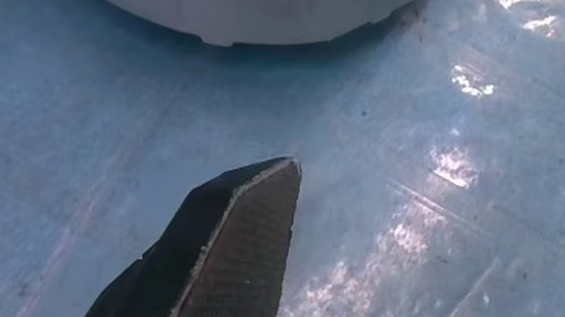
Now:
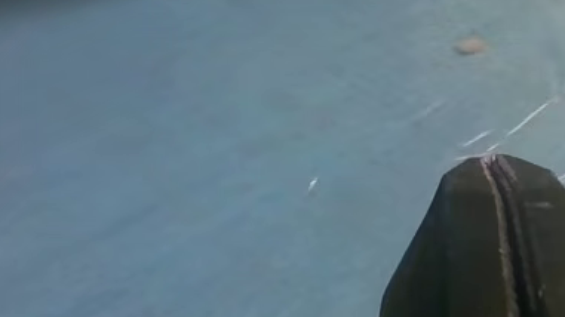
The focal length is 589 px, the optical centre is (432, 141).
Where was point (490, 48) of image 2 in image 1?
out of view
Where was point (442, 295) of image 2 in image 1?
on the gripper
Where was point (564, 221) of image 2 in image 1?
on the gripper
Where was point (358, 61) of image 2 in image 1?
out of view
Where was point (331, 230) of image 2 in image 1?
out of view
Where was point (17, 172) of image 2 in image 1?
out of view
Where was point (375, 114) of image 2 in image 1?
out of view
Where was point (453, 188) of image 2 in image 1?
on the gripper
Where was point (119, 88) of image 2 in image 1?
out of view
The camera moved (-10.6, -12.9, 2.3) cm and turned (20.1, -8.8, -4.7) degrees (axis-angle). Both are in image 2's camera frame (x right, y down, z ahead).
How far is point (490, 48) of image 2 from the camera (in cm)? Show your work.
Same point in image 1: out of view, so can't triangulate
Depth by eye ≈ 36.4 cm
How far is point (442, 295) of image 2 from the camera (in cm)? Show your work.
Same point in image 1: it moves with the camera, so can't triangulate
Depth by eye ≈ 6.5 cm
